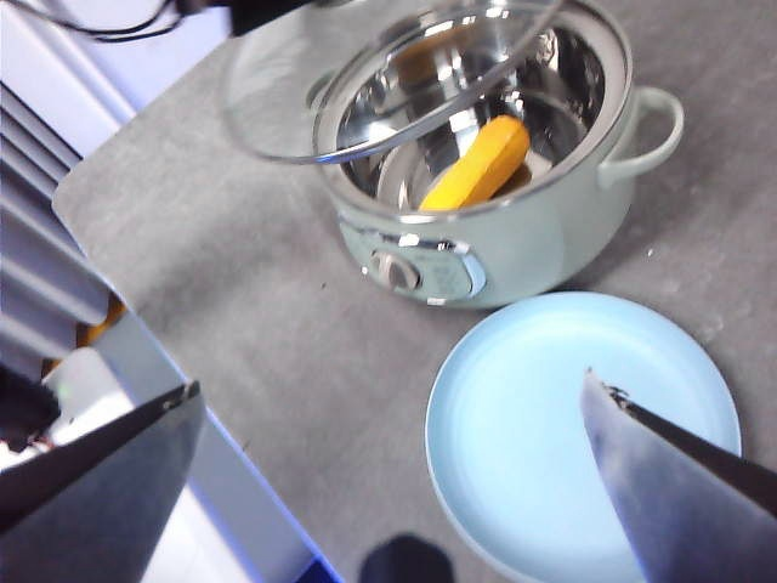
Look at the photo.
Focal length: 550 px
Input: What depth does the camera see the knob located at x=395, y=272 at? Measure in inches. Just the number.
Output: 15.7
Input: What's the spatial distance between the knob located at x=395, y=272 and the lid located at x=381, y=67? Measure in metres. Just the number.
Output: 0.194
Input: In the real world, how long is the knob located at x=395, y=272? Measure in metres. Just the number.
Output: 0.041
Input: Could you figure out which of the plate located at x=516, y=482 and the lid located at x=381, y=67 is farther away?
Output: lid
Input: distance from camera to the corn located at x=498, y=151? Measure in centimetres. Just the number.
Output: 42.7
